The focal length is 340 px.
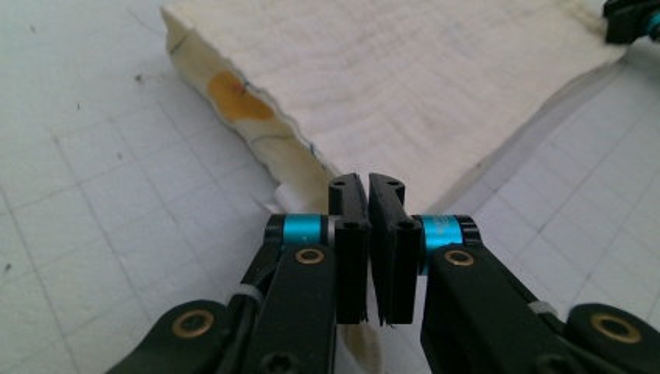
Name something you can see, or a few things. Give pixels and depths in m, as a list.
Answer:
- cloth (435,86): 0.186 m

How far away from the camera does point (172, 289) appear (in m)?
0.107

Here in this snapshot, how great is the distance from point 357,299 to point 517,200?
11.2cm

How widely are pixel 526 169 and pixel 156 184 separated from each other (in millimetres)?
169

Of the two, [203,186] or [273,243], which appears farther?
[203,186]

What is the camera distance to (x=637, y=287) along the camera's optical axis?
5.56 inches

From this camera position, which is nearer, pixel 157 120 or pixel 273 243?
pixel 273 243

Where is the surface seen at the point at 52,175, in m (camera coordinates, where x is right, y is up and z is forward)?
(-0.100, 0.004, 0.120)

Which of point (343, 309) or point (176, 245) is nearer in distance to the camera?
point (343, 309)

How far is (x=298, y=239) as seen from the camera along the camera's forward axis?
8.2 cm

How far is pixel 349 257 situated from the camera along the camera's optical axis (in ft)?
0.257

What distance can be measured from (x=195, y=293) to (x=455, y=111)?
0.487 feet

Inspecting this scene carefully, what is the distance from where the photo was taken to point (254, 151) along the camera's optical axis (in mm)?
140

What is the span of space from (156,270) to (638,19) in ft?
1.085

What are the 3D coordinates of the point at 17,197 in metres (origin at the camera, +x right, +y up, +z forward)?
(-0.106, -0.003, 0.114)

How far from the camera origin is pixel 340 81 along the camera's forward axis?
0.166 meters

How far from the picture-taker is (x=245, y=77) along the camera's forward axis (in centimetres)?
14.3

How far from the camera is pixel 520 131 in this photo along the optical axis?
0.183m
